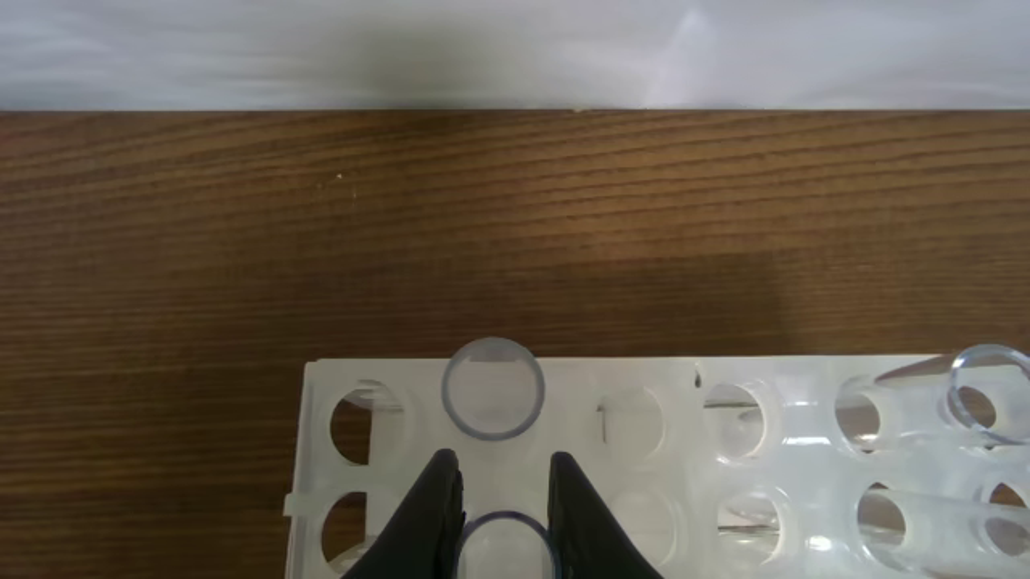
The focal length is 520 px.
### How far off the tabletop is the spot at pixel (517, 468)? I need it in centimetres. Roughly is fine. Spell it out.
nine centimetres

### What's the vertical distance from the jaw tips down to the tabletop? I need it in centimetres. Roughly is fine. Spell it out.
eleven centimetres

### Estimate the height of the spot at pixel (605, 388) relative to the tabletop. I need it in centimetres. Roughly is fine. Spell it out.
nine centimetres

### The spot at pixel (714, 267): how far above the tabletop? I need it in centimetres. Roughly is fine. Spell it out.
zero centimetres

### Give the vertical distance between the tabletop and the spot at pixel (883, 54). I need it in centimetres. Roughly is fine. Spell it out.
four centimetres

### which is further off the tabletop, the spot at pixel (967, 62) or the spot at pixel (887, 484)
the spot at pixel (887, 484)

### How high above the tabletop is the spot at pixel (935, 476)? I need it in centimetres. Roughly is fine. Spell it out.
nine centimetres

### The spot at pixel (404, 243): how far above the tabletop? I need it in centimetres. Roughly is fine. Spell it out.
zero centimetres

